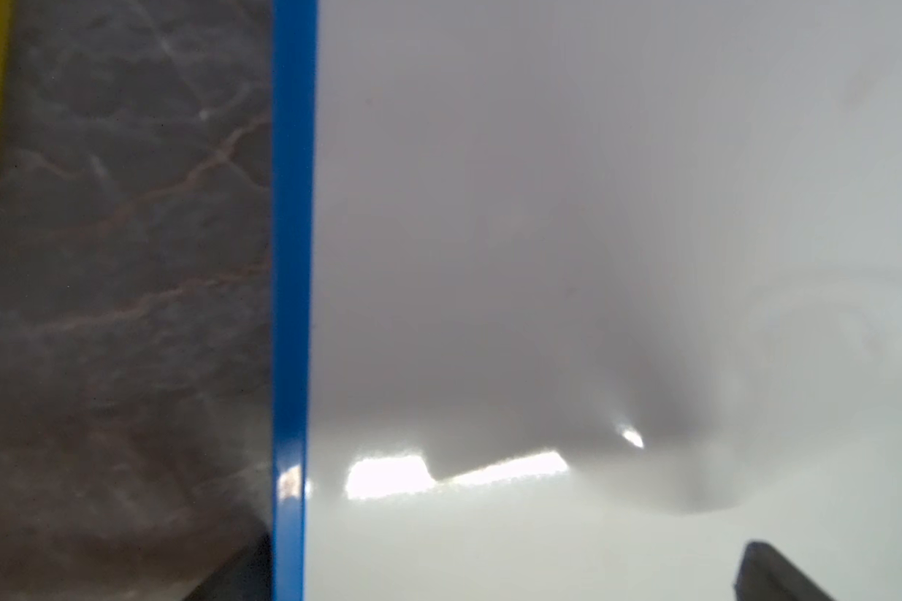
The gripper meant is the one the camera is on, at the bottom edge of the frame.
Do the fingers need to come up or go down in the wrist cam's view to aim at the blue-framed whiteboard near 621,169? Up
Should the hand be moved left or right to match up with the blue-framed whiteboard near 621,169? Right
